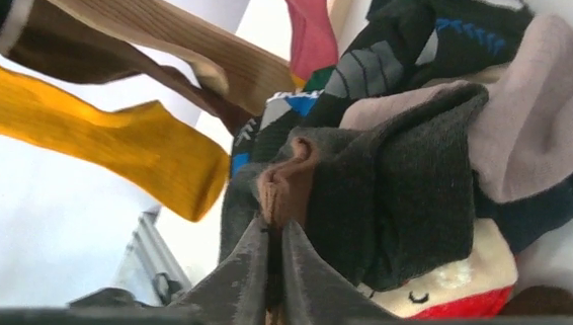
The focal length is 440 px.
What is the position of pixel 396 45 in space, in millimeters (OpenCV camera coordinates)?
(72, -77, 291)

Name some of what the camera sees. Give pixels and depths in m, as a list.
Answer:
- brown sock (290, 187): 0.141 m
- dark grey sock (395, 187): 0.150 m

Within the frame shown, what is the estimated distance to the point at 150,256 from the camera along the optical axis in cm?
72.8

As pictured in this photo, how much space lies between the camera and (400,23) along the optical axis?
300 millimetres

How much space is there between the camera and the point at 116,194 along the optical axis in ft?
2.529

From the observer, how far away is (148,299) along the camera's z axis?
0.690 m

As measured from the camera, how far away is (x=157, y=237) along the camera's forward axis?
2.387 feet

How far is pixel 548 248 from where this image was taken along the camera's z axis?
0.594ft

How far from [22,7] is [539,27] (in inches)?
12.86

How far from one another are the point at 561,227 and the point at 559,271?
19 millimetres

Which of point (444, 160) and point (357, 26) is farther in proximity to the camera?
point (357, 26)

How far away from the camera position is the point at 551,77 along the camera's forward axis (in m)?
0.157

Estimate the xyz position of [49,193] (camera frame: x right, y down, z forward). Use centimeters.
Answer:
(-39.2, 5.2, 71.0)

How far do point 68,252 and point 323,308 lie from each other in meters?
0.800

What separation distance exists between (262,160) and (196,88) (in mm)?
102

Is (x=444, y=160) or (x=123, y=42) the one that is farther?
(x=123, y=42)

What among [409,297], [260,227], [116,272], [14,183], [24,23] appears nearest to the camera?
[260,227]

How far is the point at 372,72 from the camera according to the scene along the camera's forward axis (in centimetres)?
28.1
